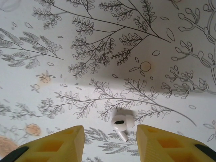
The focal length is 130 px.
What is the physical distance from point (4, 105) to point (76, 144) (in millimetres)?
122

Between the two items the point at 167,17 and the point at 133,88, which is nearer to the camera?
the point at 167,17

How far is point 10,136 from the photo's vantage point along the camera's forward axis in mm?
162

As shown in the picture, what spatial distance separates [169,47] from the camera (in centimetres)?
10.6

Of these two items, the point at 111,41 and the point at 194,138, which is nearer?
the point at 111,41

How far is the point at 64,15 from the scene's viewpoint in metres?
0.11

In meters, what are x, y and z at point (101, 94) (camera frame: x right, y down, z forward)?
(-0.008, 0.013, 0.128)

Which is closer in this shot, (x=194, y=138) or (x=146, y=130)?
(x=146, y=130)

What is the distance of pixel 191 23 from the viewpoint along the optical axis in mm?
98

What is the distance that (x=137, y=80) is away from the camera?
0.12m

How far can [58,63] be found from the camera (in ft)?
0.40

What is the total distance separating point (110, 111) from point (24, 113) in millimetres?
99

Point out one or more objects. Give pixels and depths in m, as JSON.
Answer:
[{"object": "printed tablecloth", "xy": [101, 50], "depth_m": 0.113}]

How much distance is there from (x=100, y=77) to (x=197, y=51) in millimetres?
84

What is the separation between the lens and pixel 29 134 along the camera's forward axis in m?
0.16

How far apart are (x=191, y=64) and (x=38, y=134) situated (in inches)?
6.98

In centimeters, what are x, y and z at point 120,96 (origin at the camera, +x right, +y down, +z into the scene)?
(1.1, 1.5, 12.6)

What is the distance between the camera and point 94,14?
0.10m
